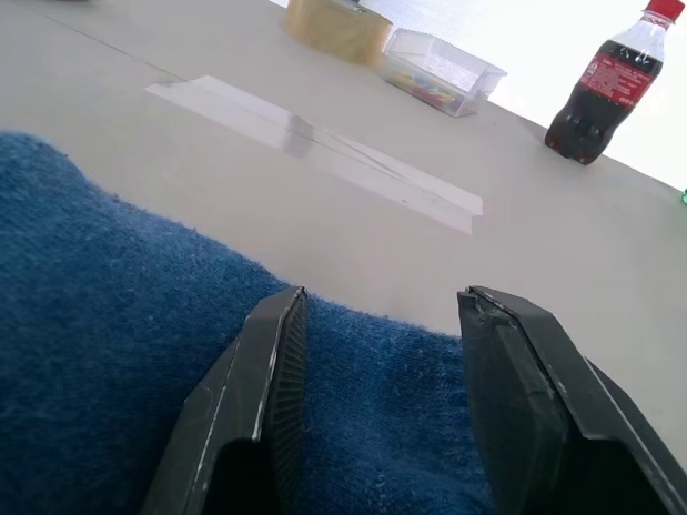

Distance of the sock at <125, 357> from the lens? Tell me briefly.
Approximately 6.8cm.

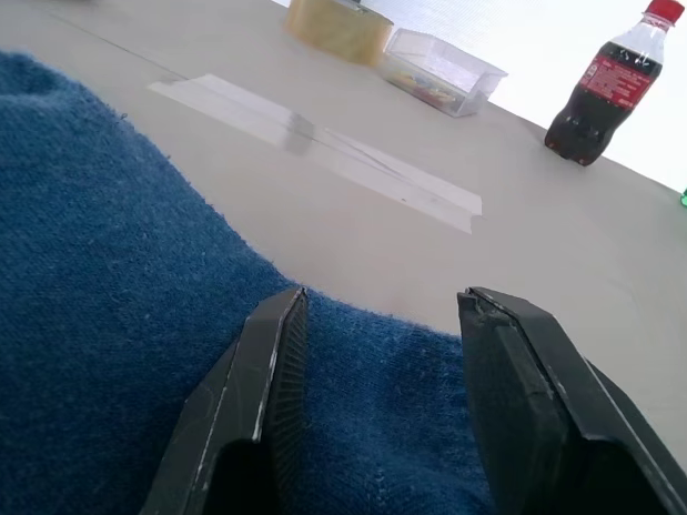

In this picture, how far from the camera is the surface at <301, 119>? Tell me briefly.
Maybe 23.8cm.

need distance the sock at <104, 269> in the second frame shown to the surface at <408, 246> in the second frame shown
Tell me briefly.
About 11.3cm.

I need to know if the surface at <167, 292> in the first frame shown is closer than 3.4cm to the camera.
No

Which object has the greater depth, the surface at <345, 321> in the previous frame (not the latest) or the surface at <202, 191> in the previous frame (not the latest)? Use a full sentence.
The surface at <202, 191> in the previous frame (not the latest) sits farther back.

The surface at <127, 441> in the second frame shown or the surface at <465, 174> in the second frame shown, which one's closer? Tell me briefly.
It's the surface at <127, 441> in the second frame shown.

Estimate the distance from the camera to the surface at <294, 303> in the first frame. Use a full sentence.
The surface at <294, 303> in the first frame sits about 8.3cm away.

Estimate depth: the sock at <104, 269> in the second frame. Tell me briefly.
Somewhere near 7.5cm.

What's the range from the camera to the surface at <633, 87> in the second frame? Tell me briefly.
I'd say 40.3cm.

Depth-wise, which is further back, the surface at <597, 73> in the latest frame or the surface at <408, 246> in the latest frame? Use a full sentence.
The surface at <597, 73> in the latest frame sits farther back.

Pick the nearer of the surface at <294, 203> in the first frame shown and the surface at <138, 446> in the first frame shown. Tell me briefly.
The surface at <138, 446> in the first frame shown.

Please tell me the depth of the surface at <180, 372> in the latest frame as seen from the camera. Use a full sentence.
The camera is 7.4cm from the surface at <180, 372> in the latest frame.

